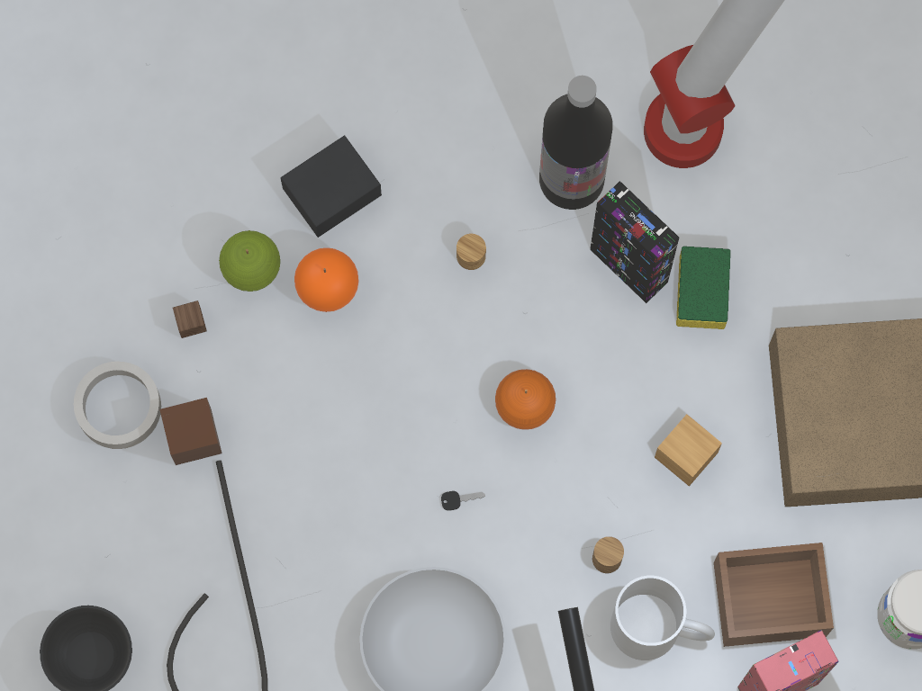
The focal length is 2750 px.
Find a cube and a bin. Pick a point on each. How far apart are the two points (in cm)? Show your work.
Cube: pixel (190, 431), depth ≈ 305.0 cm
Bin: pixel (772, 594), depth ≈ 305.4 cm
Difference in the image plane ≈ 67.2 cm
Depth difference = 305.4 - 305.0 = 0.4 cm
Straight-line distance = √(difference in the image plane² + depth difference²) = √(67.2² + 0.4²) = 67.2 cm
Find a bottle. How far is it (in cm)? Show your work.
Pixel: (575, 147)
Opposite edges: (542, 138), (609, 146)
Size in pixels = √((609 - 542)² + (146 - 138)²) = 67 px
Physical size ≈ 7.4 cm
Depth = focal length · physical size / size in pixels = 2750 · 7.4 / 67 = 303.7 cm
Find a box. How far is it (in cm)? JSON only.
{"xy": [792, 667], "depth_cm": 285.8}
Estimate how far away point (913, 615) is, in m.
2.949
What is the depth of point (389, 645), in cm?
303.6
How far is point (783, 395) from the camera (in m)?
3.035
